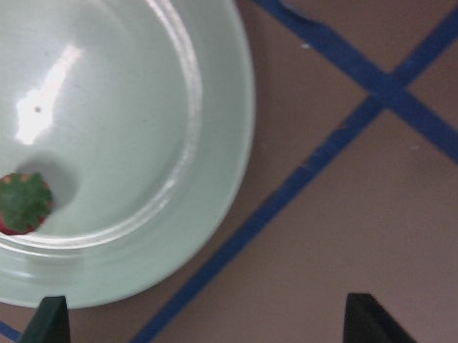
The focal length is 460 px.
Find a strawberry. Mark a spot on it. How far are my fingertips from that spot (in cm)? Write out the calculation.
Where the fingertips would meet: pixel (205, 304), depth ≈ 15.9 cm
Strawberry: pixel (19, 199), depth ≈ 20.8 cm
Ahead = object depth − fingertip depth = 20.8 − 15.9 = 4.9 cm
Right of the fingertips ≈ -8.0 cm
Down from the fingertips ≈ -3.6 cm
Total distance = √(ahead² + right² + down²) = √(4.9² + (-8.0)² + (-3.6)²) = 10.0 cm
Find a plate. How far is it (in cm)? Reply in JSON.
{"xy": [92, 73], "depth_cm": 20.0}
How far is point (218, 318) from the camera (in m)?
0.258
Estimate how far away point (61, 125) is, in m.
0.213
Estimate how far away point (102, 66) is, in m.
0.198
